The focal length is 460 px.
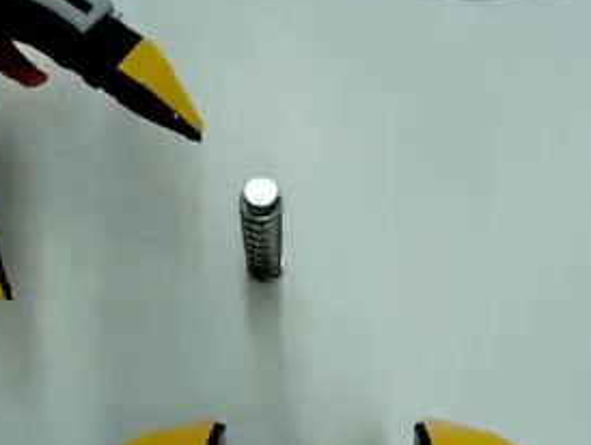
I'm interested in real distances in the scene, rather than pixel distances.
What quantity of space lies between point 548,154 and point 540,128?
0.02m

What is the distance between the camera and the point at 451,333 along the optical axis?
0.614ft

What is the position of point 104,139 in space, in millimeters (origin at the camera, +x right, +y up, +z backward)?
(-109, 47, -241)

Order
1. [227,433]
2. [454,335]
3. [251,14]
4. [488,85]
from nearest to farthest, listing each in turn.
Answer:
[227,433] → [454,335] → [488,85] → [251,14]

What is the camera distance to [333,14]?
311mm

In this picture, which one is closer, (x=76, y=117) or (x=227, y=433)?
(x=227, y=433)

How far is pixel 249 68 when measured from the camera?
0.28 meters

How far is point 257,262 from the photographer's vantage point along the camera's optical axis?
0.19 metres

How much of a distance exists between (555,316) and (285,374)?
5.13 inches

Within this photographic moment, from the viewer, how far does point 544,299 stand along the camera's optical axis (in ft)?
0.64

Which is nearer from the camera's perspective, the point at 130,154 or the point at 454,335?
the point at 454,335

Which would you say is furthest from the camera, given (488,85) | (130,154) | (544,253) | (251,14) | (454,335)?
(251,14)

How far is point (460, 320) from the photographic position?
190mm

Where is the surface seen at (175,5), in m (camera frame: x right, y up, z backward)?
(-0.095, 0.167, -0.317)

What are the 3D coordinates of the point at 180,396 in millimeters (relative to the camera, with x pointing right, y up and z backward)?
(-47, -70, -171)

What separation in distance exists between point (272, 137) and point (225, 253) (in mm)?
74

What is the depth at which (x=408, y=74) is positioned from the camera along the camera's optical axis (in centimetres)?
27.6

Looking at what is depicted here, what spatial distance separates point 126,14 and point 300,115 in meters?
0.18

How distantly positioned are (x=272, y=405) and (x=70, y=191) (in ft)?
0.49

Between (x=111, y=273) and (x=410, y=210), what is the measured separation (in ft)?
0.48

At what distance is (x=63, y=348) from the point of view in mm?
178

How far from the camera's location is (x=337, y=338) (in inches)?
7.31

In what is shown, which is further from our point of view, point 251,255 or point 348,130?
point 348,130
